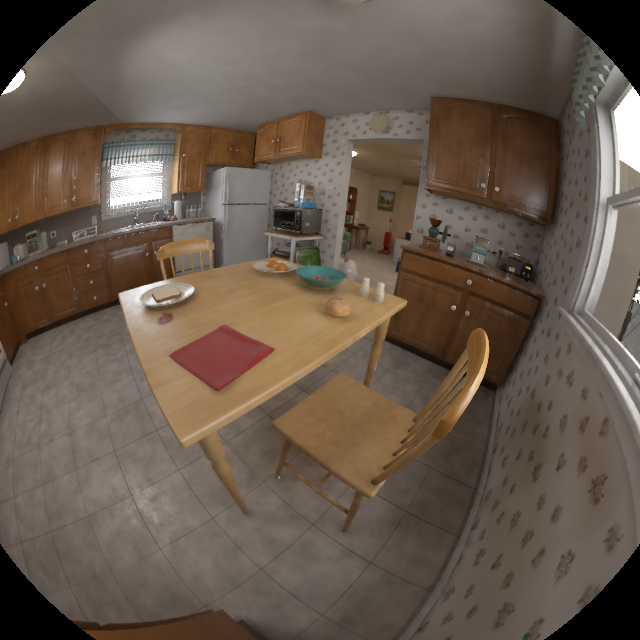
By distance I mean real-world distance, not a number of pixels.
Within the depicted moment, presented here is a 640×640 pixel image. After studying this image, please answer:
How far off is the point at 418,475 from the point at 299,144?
3.25 meters

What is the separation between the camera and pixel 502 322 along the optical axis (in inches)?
52.22

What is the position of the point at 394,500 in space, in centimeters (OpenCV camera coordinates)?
(35.0, 84.7, 83.9)

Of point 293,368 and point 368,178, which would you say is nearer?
point 293,368

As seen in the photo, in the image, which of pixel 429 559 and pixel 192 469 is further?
pixel 192 469

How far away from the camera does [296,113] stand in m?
2.11

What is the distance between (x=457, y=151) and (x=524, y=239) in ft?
3.13

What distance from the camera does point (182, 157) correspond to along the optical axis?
7.448ft

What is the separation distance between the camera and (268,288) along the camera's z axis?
975 mm

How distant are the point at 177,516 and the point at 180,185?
3.50 metres

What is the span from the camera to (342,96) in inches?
62.38

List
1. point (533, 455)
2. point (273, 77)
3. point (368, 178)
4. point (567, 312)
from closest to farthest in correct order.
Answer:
point (533, 455)
point (567, 312)
point (273, 77)
point (368, 178)

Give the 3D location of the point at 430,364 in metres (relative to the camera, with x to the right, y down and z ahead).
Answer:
(0.955, 0.385, 1.858)

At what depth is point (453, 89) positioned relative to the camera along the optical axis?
993 mm

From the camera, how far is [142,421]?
3.358 ft

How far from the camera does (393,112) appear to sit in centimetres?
172.4

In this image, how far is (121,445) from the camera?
0.84 meters

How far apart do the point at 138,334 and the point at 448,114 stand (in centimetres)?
246.5

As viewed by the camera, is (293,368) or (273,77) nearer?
(293,368)

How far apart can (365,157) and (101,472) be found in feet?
19.25

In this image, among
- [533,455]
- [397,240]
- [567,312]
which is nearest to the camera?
[533,455]

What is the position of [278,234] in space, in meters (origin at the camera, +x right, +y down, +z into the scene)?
(-0.492, -1.013, 2.636)

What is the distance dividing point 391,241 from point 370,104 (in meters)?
5.22
